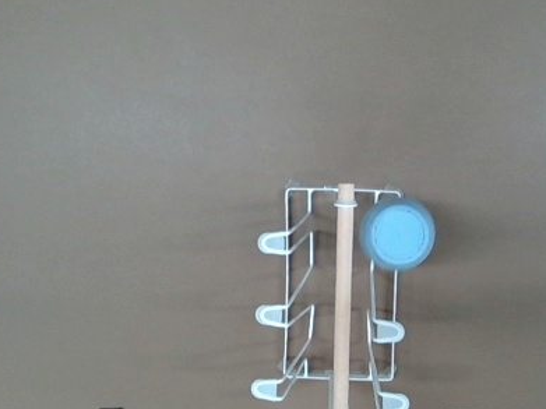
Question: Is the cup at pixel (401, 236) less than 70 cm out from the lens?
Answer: yes

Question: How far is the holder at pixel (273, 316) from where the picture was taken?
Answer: 0.494 m

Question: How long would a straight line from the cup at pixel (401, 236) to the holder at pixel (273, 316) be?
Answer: 0.138 m

